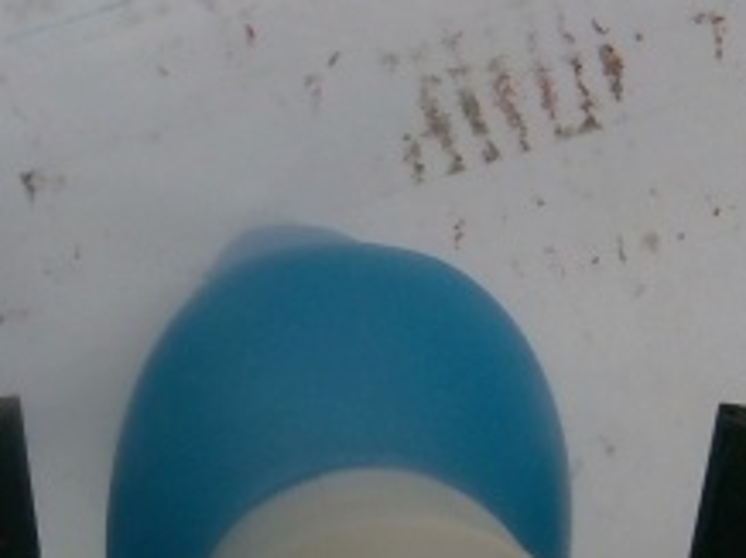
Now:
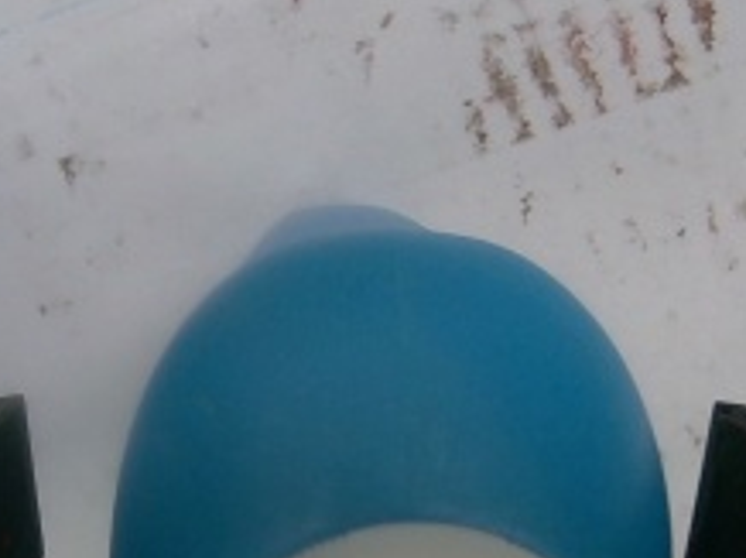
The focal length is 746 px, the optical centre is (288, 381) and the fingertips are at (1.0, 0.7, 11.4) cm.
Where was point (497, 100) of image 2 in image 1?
[433, 136]
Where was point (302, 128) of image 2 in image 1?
[254, 154]
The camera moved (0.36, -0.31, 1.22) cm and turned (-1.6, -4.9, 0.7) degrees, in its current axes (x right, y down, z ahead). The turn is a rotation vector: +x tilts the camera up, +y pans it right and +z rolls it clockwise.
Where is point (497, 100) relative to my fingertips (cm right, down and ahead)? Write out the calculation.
Match in image 1: (433, 136)
Lens distortion: small
Without the rotation = (433, 136) rotated by (1.6, 4.9, -0.7) degrees = (499, 105)
Disparity in y = 105 − 100 = 5 px, too small to triangulate
Estimated depth ≈ 18.7 cm
Right of the camera = (x − centre x) × depth / focal length = (497 − 288) × 18.7 / 746 = 5.2 cm
Down from the camera = (y − centre y) × depth / focal length = (100 − 381) × 18.7 / 746 = -7.0 cm
From the fingertips = (right, down, depth) − fingertips = (5.2, -7.0, 18.7) − (1.0, 0.7, 11.4) = (4.2, -7.7, 7.3) cm
Between the fingers? no
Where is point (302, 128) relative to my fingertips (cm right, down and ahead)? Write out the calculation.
Match in image 1: (254, 154)
Lens distortion: small
Without the rotation = (254, 154) rotated by (1.6, 4.9, -0.7) degrees = (315, 131)
Disparity in x = 315 − 302 = 13 px
Pixels from centre = 315 − 288 = 27 px
Depth = (focal length × move right − pixels from centre × move ahead) / disparity = (746 × 0.36 − 27 × 1.22) / 13 = (268.56 − 32.94) / 13 = 235.62 / 13 = 18.1 cm
Right of the camera = (x − centre x) × depth / focal length = (302 − 288) × 18.1 / 746 = 0.3 cm
Down from the camera = (y − centre y) × depth / focal length = (128 − 381) × 18.1 / 746 = -6.1 cm
From the fingertips = (right, down, depth) − fingertips = (0.3, -6.1, 18.1) − (1.0, 0.7, 11.4) = (-0.7, -6.8, 6.7) cm
Between the fingers? no
